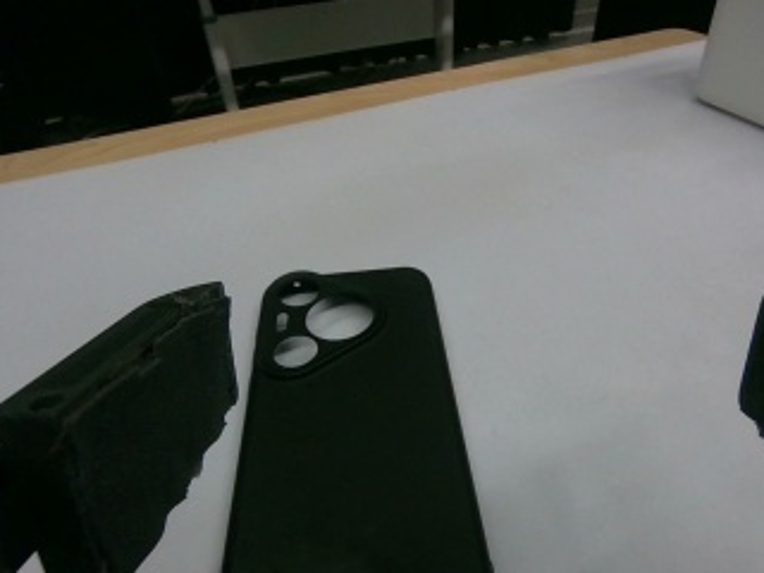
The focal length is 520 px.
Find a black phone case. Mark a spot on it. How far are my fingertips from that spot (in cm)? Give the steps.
Where the fingertips would meet: at (483, 321), depth ≈ 11.4 cm
Black phone case: at (352, 502), depth ≈ 16.3 cm
Forward = object depth − fingertip depth = 16.3 − 11.4 = 4.9 cm
Right of the fingertips ≈ -3.7 cm
Down from the fingertips ≈ 6.0 cm
Total distance = √(forward² + right² + down²) = √(4.9² + (-3.7)² + 6.0²) = 8.6 cm
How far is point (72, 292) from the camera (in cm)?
24.9
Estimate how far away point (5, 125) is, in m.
1.362
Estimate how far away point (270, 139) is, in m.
0.372
